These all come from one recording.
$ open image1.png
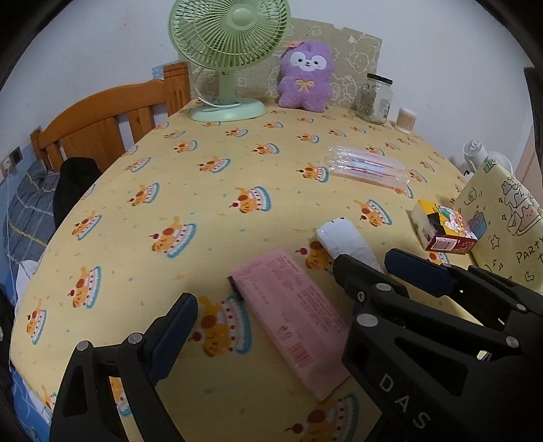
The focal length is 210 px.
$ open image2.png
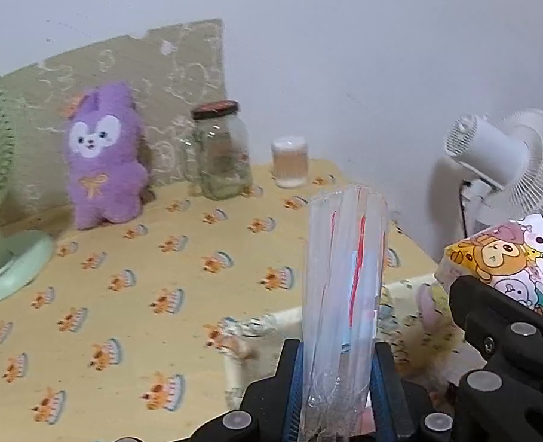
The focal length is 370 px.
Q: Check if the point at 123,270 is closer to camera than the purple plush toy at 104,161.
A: Yes.
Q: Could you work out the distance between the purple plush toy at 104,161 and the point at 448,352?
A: 20.2 inches.
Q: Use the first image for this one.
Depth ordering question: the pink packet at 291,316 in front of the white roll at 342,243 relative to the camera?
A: Yes.
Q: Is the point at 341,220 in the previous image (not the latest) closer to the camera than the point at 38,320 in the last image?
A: Yes.
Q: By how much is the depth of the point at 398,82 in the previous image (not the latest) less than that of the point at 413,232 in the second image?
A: 16.5 inches.
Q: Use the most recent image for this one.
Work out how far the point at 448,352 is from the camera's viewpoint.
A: 8.8 inches.
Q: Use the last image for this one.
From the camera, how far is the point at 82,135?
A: 20.3 inches.
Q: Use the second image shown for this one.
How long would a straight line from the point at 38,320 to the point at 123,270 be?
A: 5.1 inches.
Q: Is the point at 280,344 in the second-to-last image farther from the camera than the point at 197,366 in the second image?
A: No.
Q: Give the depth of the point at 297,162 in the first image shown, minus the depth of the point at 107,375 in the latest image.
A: -1.6 inches.
